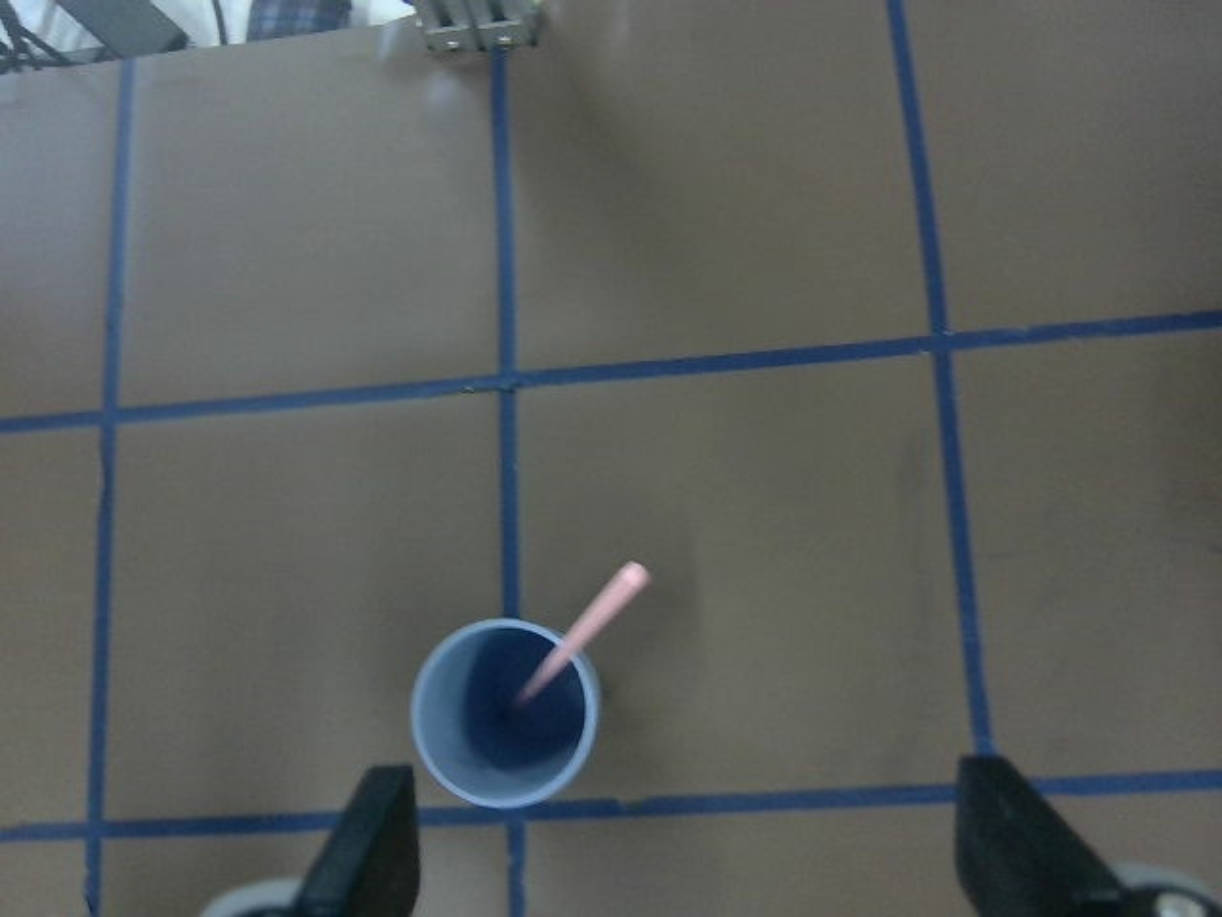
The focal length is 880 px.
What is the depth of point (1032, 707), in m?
0.466
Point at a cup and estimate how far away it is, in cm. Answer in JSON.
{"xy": [499, 755], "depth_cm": 45.1}
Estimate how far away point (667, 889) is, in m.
0.470
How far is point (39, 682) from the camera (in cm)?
51.0
